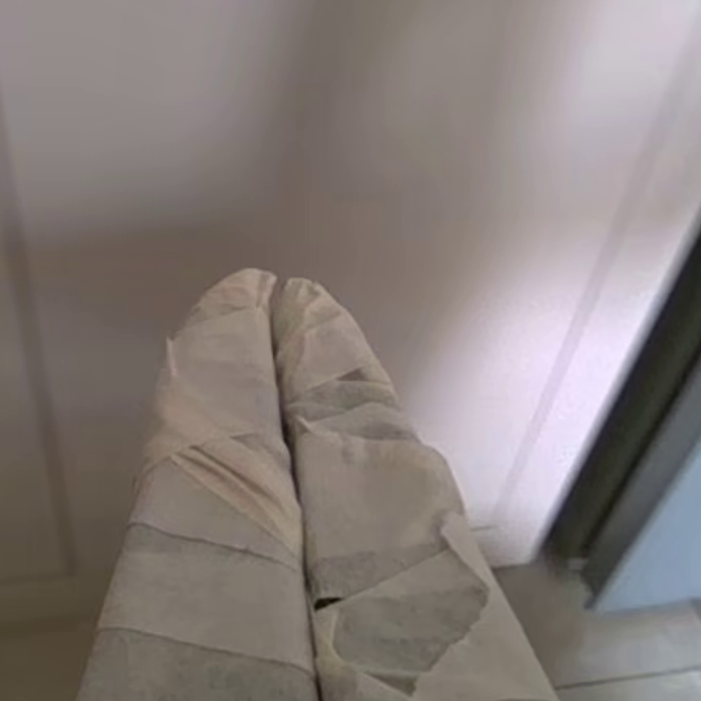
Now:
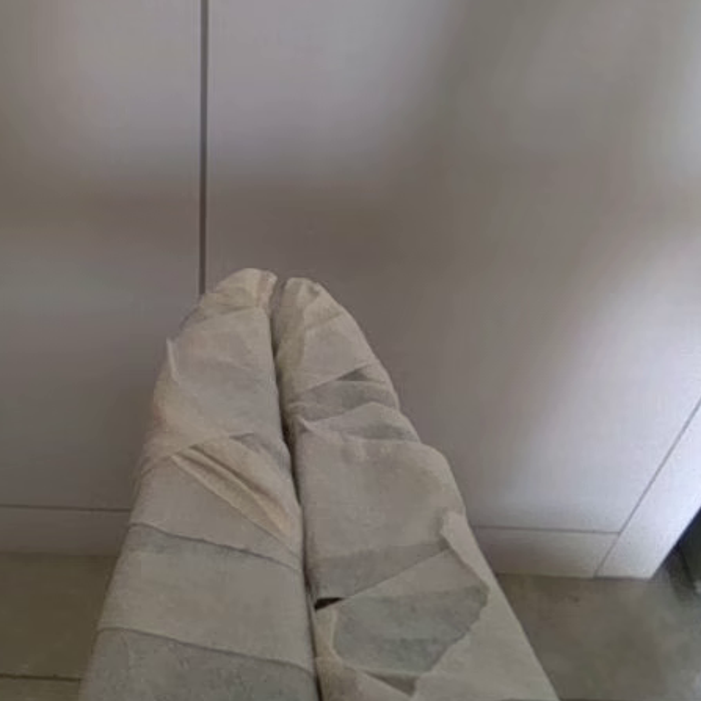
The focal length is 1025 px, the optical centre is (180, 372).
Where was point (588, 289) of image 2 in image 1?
[426, 304]
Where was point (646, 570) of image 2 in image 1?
[523, 557]
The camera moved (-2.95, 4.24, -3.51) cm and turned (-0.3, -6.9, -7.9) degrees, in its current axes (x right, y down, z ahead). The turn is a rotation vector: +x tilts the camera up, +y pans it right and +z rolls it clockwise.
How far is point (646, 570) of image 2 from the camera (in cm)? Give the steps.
Same point in image 1: (523, 557)
Lens distortion: small
Without the rotation = (523, 557) rotated by (0.3, 6.9, 7.9) degrees = (635, 616)
Parallax in y = 616 - 570 = 46 px
Pixels from centre = 616 - 372 = 244 px
Depth = (focal length × move down - pixels from centre × move ahead) / parallax = (1025 × 4.24 - 244 × (-3.51)) / 46 = (4346 - (-856.44)) / 46 = 5202.44 / 46 = 113.1 cm
